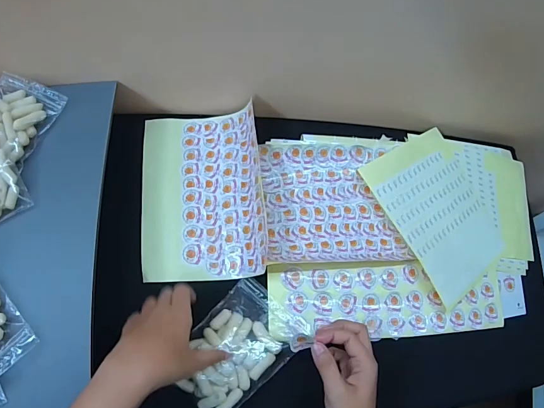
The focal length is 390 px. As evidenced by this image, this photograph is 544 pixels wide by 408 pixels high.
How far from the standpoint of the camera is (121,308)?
0.364 metres

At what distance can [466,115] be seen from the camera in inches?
22.88

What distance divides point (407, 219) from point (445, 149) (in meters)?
0.138

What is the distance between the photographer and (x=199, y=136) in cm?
48.4

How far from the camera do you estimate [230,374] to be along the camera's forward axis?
0.365m

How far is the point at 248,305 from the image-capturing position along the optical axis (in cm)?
41.3

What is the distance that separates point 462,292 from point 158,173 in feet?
1.352

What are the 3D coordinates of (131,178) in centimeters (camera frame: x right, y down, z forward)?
(-16.3, -3.1, 43.3)

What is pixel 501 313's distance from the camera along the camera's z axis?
45.4 centimetres

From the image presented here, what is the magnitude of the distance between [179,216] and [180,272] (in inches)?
2.60

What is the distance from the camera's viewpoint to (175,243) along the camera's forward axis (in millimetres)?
425

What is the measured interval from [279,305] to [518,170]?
45.4cm

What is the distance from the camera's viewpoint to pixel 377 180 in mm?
476

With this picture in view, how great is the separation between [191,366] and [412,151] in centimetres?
39.1

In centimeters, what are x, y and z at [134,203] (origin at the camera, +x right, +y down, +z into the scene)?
(-15.7, -0.2, 42.4)

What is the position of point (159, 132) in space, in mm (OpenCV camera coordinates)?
(-142, -93, 476)

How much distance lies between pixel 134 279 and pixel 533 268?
1.867 feet

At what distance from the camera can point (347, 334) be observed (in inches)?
13.81

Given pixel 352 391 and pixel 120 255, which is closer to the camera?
pixel 352 391
